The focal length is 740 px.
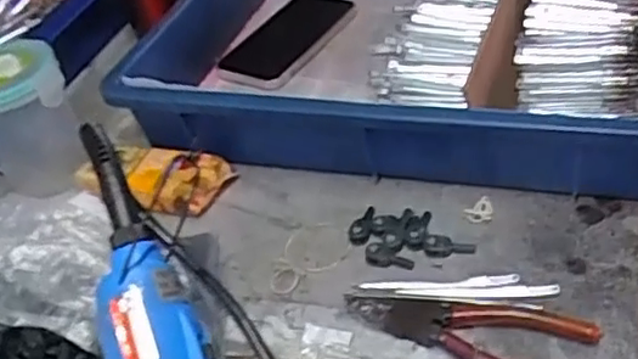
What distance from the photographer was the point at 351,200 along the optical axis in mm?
550

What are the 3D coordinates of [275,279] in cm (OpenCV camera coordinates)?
(-2.9, 6.7, 50.5)

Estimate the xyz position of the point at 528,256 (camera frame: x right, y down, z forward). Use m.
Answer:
(0.136, 0.050, 0.475)

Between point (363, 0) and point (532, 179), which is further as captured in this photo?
point (363, 0)

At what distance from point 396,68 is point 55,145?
0.270m

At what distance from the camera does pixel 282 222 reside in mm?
548

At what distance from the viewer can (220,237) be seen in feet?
1.793

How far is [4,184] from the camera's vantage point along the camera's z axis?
619 millimetres

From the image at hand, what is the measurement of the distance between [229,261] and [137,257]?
0.211 metres

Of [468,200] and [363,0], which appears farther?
[363,0]

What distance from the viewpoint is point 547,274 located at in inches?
18.16

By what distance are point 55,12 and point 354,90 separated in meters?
0.298

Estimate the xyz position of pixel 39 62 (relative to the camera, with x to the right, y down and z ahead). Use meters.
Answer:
(-0.201, -0.085, 0.564)

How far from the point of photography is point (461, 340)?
0.436 metres

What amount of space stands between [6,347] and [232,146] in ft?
0.681

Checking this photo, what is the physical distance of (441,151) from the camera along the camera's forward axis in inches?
19.87

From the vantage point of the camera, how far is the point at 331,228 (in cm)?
53.2

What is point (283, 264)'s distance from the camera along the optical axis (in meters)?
0.509

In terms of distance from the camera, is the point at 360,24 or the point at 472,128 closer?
the point at 472,128

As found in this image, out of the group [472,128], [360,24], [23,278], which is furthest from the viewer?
[360,24]

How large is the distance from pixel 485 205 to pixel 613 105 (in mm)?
133

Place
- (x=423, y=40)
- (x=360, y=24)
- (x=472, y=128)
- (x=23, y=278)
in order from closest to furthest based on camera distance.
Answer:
(x=23, y=278), (x=472, y=128), (x=423, y=40), (x=360, y=24)

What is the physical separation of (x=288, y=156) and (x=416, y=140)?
0.112m
